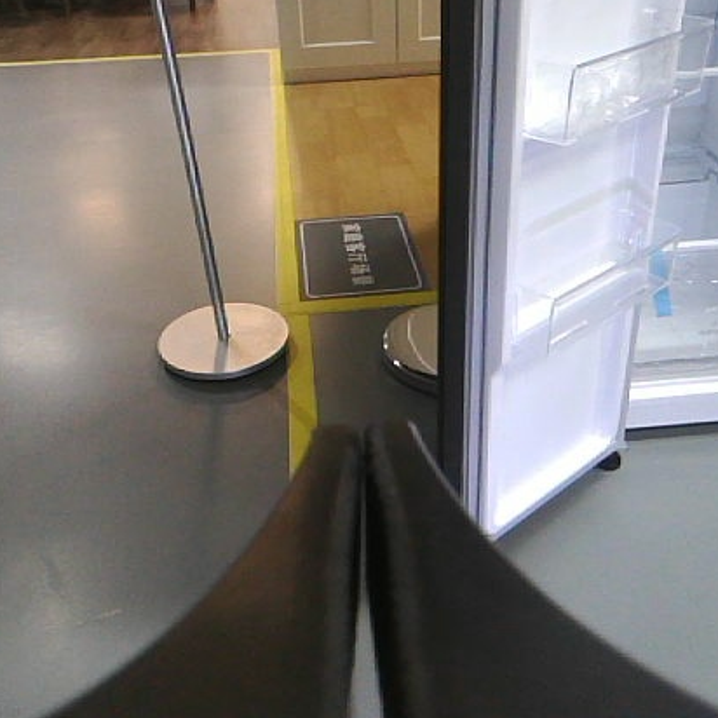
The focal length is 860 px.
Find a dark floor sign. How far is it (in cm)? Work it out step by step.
Pixel: (354, 257)
Edge pixels: (300, 260), (415, 251)
Span in the image = √((415 − 300)² + (260 − 251)²) = 115 px
True span ≈ 29.0 cm
Distance = focal length × true span / span in the image = 860 × 29.0 / 115 = 216.9 cm
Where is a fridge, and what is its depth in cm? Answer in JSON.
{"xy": [677, 58], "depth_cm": 100.3}
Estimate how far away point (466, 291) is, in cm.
100.9
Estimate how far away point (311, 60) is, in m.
3.648
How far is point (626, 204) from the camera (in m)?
1.146
